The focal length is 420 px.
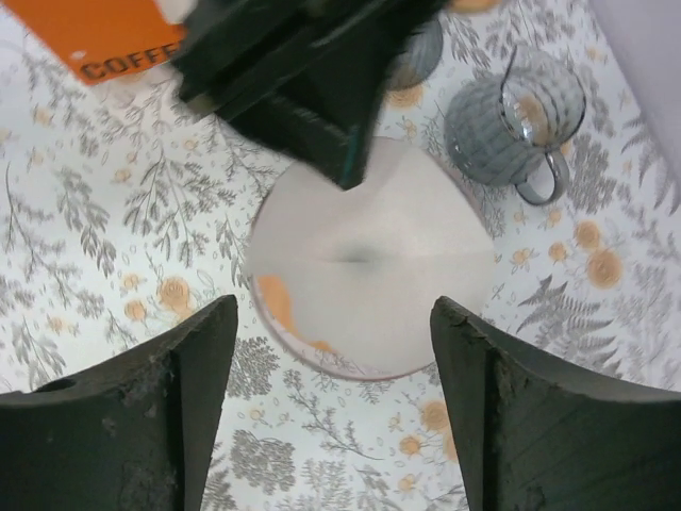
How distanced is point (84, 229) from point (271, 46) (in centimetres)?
34.1

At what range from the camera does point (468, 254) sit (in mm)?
199

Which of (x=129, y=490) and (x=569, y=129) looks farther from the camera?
(x=569, y=129)

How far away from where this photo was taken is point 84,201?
1.254 ft

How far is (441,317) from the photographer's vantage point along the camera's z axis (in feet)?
0.455

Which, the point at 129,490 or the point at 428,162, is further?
the point at 428,162

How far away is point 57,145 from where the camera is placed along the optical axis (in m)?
0.380

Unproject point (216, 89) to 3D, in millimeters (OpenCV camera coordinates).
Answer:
(-38, -51, 128)

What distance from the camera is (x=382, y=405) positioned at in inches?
16.21

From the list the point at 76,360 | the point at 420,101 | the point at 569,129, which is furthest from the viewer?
the point at 420,101

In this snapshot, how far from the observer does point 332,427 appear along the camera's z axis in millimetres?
405

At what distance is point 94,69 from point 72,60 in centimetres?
2.2

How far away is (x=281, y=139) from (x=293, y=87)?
0.023m

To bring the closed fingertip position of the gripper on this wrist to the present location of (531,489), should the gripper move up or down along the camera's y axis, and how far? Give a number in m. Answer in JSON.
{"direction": "down", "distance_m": 0.026}

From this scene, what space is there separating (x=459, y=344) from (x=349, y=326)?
8.3cm

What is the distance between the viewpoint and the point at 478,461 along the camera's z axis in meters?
0.103

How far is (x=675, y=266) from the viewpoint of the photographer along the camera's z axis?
0.455 metres

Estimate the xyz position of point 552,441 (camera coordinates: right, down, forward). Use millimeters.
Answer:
(35, 30, 67)

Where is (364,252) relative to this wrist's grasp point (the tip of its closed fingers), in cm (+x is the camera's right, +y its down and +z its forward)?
(1.6, -2.0, 7.1)

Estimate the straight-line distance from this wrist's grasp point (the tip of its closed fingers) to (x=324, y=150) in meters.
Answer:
0.067

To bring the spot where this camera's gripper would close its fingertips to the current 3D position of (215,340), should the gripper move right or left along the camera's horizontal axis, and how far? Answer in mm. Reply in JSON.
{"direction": "left", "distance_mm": 34}

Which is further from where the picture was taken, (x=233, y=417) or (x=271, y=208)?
(x=233, y=417)

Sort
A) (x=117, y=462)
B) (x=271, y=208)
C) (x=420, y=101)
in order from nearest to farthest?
(x=117, y=462) → (x=271, y=208) → (x=420, y=101)

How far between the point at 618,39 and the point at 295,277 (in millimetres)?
476

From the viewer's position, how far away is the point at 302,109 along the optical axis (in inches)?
5.95

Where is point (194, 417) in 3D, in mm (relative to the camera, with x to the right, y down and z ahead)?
(-37, 41, 106)

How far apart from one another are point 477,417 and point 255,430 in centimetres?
33.8
